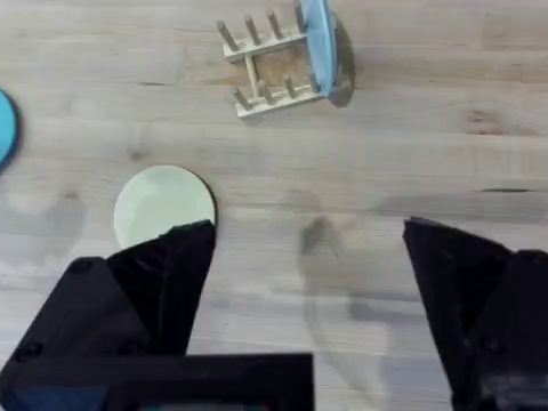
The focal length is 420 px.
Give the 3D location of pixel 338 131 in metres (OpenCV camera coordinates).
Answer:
(0.070, -0.080, 0.449)

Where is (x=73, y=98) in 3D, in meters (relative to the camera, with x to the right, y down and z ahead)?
(-0.232, -0.125, 0.505)

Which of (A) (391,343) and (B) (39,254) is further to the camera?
(B) (39,254)

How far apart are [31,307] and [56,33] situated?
1.055ft

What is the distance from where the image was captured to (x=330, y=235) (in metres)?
0.445

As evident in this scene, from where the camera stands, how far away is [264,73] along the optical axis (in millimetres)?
466

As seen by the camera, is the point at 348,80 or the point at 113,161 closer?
the point at 348,80

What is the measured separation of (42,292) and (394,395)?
0.405 metres

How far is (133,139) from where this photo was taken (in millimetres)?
489

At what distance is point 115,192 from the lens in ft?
1.608

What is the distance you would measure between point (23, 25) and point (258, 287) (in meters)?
0.420

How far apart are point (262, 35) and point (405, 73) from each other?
164mm

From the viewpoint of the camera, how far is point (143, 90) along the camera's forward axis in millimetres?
490

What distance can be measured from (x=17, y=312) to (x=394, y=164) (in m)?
0.457

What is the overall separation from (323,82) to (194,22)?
0.611ft

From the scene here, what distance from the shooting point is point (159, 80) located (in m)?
0.487

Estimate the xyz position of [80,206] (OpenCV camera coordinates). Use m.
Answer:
(-0.220, 0.000, 0.496)

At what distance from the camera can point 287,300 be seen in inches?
17.72

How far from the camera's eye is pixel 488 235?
0.417 metres

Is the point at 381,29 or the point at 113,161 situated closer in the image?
the point at 381,29

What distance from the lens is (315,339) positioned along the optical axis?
17.43 inches
